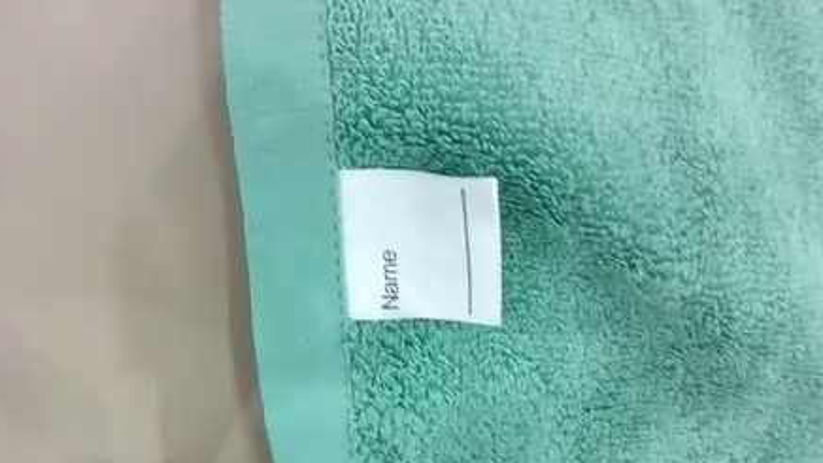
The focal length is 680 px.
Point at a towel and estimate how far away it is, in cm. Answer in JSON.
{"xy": [644, 110], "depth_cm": 12.3}
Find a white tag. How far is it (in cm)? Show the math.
Pixel: (419, 242)
Edge pixels: (340, 247), (501, 247)
Span in pixels = 501 − 340 = 161 px
Physical span ≈ 3.2 cm
Distance = focal length × physical span ÷ span in pixels = 680 × 3.2 ÷ 161 = 13.5 cm
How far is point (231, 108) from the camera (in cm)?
12.0
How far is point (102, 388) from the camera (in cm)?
14.9
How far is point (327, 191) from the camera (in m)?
0.129
